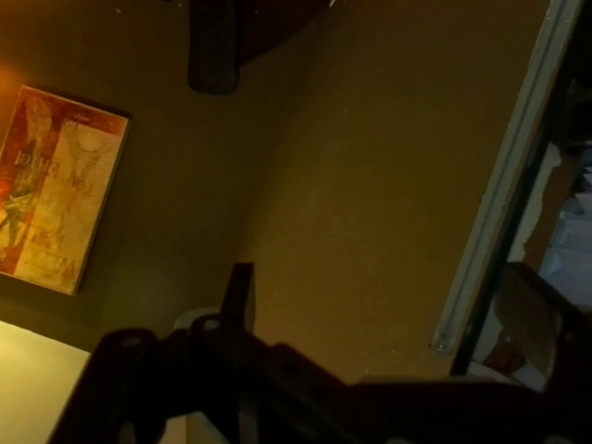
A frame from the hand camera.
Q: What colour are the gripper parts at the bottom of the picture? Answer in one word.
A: Black
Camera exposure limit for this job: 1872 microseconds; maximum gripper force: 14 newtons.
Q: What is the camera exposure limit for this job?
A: 1872 microseconds
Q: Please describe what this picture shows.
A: A dimly lit brown surface is seen from a robot's wrist or gripper camera, with an illustrated item on the left, dark gripper parts along the bottom, and a pale strip beside some clutter on the right.
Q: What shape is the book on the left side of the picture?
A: The book is rectangular.
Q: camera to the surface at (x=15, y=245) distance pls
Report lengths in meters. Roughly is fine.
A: Around 2.1 m.
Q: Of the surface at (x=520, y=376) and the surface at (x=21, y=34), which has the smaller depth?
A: Pretty sure it's the surface at (x=520, y=376).
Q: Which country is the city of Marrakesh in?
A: Marrakesh is in Morocco.
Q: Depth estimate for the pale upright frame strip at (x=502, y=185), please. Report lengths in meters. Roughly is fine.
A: I'd say 0.5 m.
